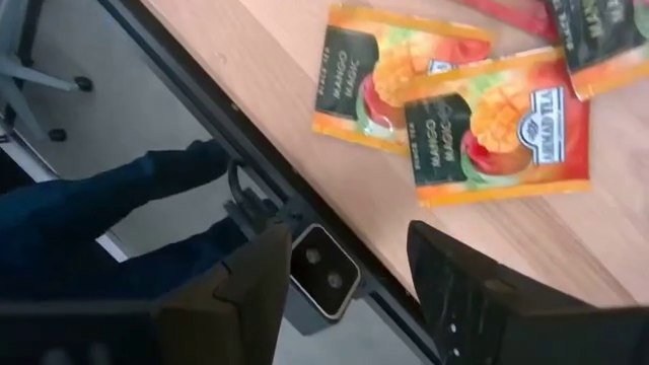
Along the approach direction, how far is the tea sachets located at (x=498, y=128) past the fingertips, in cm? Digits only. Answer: 5.4
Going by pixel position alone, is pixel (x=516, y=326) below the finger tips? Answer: yes
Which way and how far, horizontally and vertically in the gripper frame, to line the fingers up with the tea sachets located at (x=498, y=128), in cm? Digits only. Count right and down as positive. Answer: (7.0, -2.5)
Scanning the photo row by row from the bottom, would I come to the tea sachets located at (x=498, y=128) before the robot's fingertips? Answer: no
